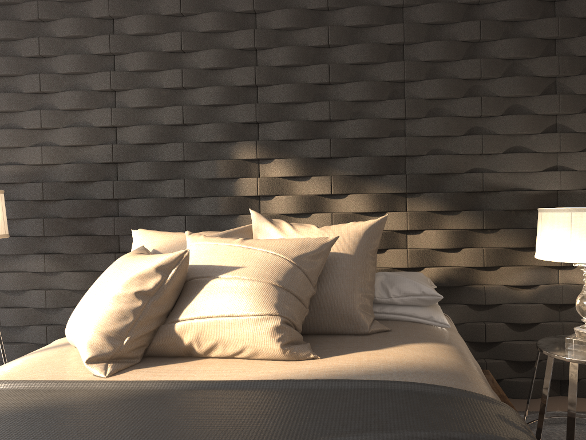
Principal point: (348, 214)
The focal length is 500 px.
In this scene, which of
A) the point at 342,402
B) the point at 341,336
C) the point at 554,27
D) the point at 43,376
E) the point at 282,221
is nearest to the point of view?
the point at 342,402

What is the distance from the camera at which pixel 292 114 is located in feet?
8.97

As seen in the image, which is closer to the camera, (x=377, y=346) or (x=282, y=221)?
(x=377, y=346)

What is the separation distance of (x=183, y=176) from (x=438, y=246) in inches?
56.7

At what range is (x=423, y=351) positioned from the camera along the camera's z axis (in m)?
1.78

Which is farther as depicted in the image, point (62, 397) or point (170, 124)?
point (170, 124)

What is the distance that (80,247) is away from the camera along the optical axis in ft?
9.08

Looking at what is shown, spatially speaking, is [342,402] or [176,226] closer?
[342,402]

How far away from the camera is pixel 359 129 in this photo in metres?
2.68

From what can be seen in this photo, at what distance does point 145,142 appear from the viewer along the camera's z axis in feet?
8.99

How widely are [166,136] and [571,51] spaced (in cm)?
221

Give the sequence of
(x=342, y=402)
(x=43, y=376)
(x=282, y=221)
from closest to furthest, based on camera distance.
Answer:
(x=342, y=402), (x=43, y=376), (x=282, y=221)

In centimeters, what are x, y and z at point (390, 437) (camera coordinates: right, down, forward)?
(9, 47, 106)

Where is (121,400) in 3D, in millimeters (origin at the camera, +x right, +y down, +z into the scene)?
(-586, 476, 1296)

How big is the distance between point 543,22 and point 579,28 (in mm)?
195

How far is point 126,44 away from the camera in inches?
109

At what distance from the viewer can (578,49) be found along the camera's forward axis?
2626mm

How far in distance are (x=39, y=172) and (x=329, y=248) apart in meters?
1.91

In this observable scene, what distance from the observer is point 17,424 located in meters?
1.16

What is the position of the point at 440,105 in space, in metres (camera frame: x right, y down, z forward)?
(0.49, -0.58, 2.69)

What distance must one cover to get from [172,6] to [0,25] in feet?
3.17

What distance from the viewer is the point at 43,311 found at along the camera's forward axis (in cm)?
283

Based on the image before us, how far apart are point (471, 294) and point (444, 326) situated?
0.53 meters
